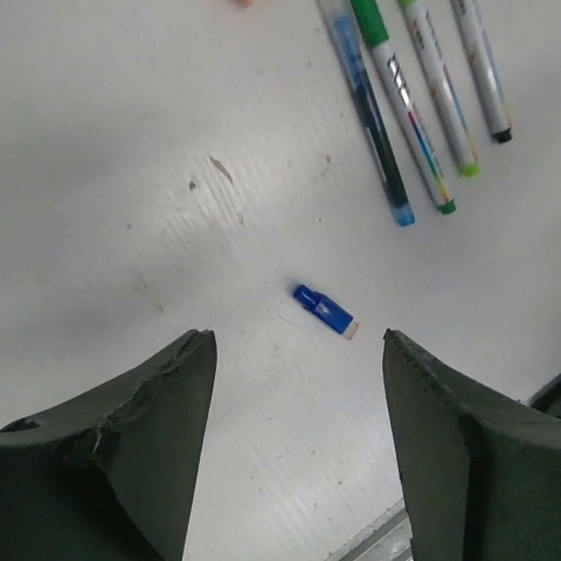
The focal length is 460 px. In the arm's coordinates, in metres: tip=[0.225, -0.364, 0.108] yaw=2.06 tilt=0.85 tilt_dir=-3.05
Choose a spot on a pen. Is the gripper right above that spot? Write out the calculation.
Pen: at (341, 28)
Spot straight below the gripper: (228, 302)
Gap right in the image ≈ 0.057 m
Gap up in the image ≈ 0.137 m
Image right, in the arm's axes = (cos(yaw), sin(yaw)) = (cos(2.06), sin(2.06)) = (-0.470, 0.883)
Image up, in the arm's axes = (-sin(yaw), cos(yaw)) = (-0.883, -0.470)
Move = gap right × image right + gap up × image up = 0.057 × (-0.470, 0.883) + 0.137 × (-0.883, -0.470) = (-0.148, -0.014) m
Target = tip + move = (0.225, -0.364) + (-0.148, -0.014) = (0.077, -0.378) m
Length of the move = √((-0.148)² + (-0.014)²) = 0.149 m
Lined up (within 0.02 m)? 0.149 ≥ 0.02, so no
